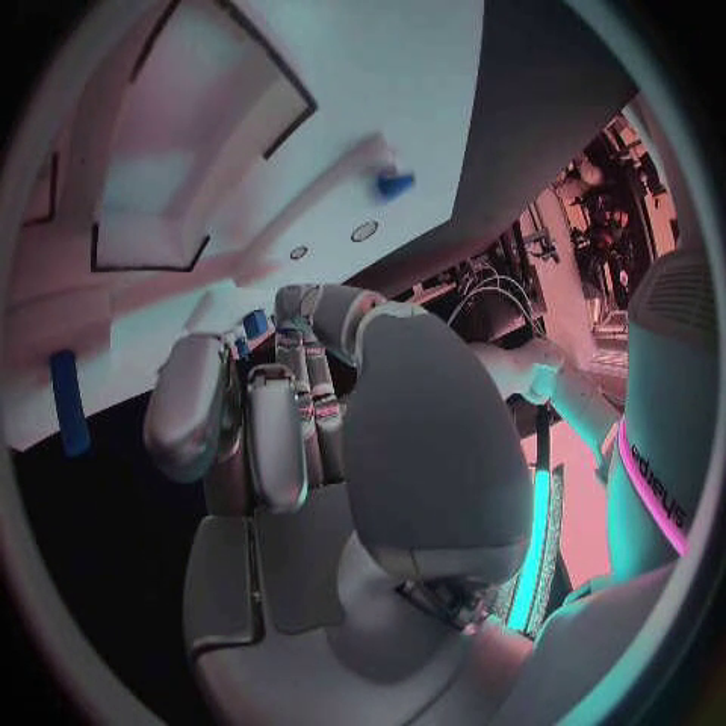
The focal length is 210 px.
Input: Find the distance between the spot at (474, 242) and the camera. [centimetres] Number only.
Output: 37.8
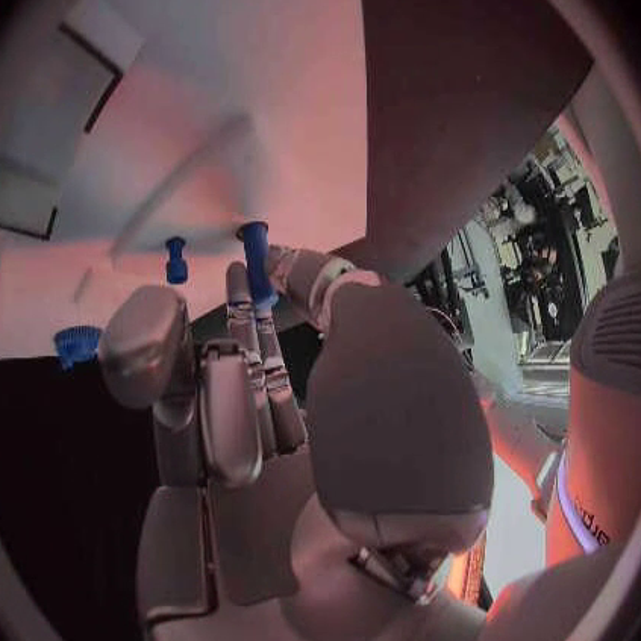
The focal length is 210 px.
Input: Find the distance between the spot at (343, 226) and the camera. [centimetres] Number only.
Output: 18.5
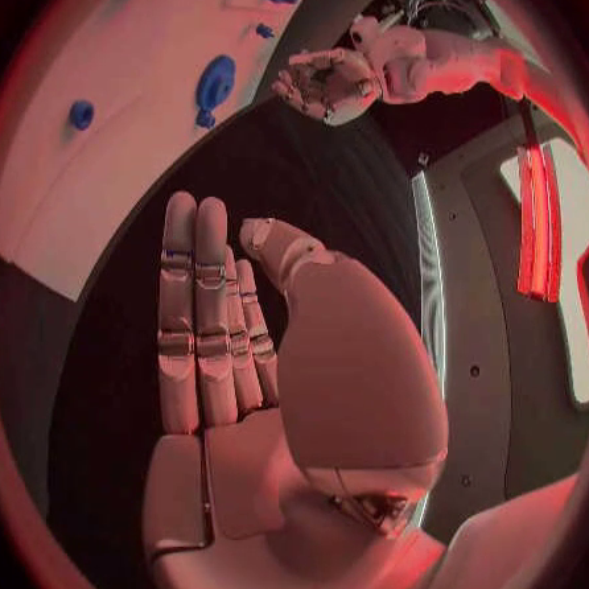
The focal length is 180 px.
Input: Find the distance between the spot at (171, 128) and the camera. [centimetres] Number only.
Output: 14.2
